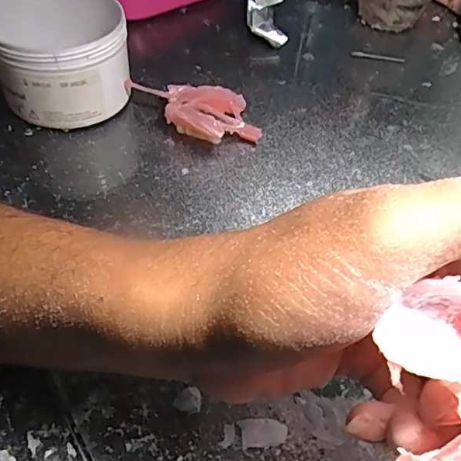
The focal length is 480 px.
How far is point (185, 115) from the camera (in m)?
0.340
